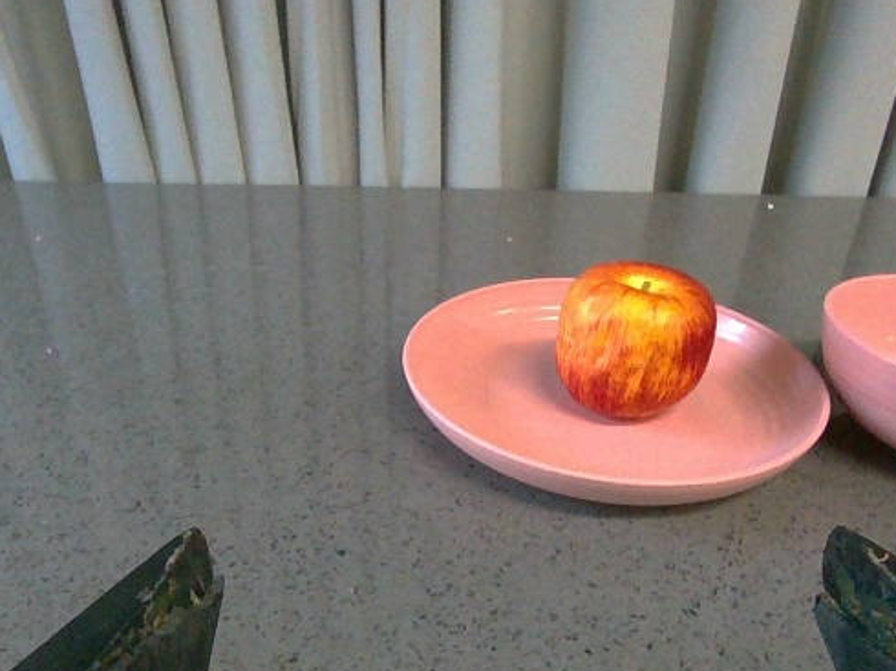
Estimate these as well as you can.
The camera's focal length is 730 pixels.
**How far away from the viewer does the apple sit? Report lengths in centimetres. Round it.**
30 cm

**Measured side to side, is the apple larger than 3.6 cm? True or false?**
True

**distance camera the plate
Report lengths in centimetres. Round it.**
37 cm

